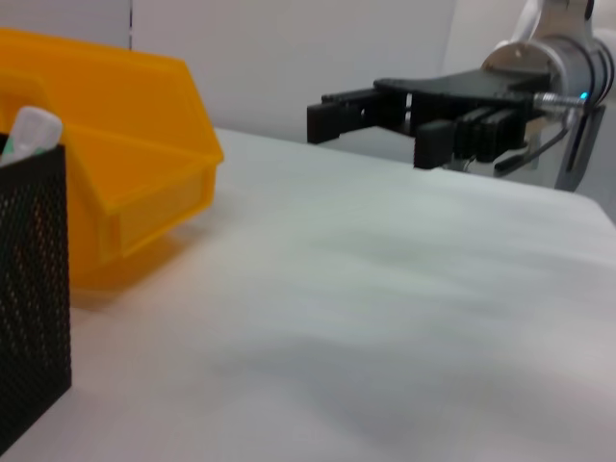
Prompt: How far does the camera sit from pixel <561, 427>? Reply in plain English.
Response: About 283 mm.

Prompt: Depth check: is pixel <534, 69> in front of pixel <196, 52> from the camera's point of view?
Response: yes

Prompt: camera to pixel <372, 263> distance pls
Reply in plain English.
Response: Roughly 433 mm.

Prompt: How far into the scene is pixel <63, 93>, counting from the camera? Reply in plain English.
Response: It's roughly 432 mm from the lens.

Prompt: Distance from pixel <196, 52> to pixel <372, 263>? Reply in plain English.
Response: It's about 468 mm.

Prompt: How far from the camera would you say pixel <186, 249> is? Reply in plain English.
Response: Estimated at 414 mm.

